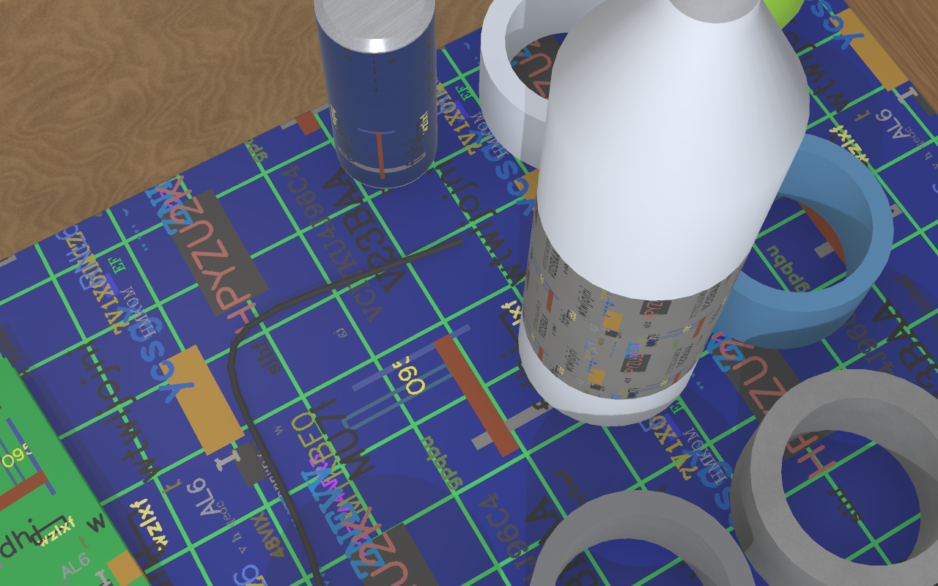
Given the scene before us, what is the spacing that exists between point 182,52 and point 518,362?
0.570 m

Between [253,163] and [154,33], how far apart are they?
0.419 metres

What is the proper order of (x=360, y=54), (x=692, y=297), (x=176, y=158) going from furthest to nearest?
1. (x=176, y=158)
2. (x=360, y=54)
3. (x=692, y=297)

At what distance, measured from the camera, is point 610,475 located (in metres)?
0.657

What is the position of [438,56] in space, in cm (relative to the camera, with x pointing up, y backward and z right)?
(12.8, -74.8, -1.6)

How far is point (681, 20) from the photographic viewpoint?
411mm

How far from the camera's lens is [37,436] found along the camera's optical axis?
645 millimetres

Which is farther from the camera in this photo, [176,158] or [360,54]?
[176,158]

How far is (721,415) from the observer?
669 mm

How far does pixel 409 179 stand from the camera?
27.90 inches

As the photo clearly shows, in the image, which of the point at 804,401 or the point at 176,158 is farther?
the point at 176,158

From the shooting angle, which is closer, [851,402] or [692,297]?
[692,297]

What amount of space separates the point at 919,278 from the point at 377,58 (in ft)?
0.984

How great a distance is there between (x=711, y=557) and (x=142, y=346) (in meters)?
0.290

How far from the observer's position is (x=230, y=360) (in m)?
0.673

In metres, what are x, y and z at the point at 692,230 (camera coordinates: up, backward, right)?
(0.021, -0.469, 0.075)

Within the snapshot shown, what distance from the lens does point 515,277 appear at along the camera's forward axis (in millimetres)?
697

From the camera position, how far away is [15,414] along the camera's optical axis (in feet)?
2.128

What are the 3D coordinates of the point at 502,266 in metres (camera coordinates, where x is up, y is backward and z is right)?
(0.013, -0.699, 0.017)

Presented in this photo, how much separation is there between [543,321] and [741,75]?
0.197 metres

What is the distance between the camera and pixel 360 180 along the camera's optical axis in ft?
2.327

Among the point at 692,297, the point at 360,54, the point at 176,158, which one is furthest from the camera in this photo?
the point at 176,158

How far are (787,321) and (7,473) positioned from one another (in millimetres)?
368
